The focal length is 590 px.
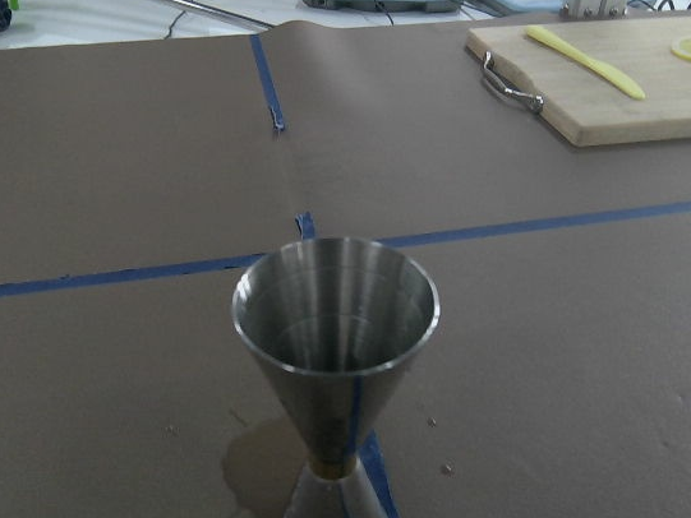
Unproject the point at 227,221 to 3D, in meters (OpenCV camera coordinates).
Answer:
(-0.072, -0.023, 0.364)

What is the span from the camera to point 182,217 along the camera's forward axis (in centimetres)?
36.7

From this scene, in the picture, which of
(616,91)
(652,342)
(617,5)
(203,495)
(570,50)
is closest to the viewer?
(203,495)

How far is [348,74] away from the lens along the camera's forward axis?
550mm

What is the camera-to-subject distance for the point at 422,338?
12.8 cm

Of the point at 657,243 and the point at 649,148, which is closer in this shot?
the point at 657,243

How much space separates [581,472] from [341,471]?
11.0 centimetres

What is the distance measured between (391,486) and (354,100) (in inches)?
14.08

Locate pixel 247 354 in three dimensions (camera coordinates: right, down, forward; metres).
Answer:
(-0.046, 0.045, 0.279)

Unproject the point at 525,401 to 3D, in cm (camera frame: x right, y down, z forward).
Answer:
(7.8, 6.2, 25.8)

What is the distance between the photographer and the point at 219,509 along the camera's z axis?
0.219 m

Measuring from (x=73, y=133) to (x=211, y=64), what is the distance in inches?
6.54

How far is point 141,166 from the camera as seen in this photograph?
417 millimetres

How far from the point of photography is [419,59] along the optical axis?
0.583 meters

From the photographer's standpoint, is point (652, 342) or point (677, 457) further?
point (652, 342)

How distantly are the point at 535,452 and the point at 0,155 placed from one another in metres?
0.408

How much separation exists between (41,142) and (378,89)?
0.905 feet

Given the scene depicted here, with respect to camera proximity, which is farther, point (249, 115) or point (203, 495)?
point (249, 115)

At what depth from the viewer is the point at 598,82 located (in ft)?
1.627

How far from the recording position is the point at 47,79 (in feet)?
1.766

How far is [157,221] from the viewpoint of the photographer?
0.363m

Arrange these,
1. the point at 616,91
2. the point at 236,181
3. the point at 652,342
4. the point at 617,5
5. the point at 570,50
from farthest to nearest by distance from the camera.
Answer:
the point at 617,5 > the point at 570,50 > the point at 616,91 > the point at 236,181 > the point at 652,342

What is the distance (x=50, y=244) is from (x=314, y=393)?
0.897 feet
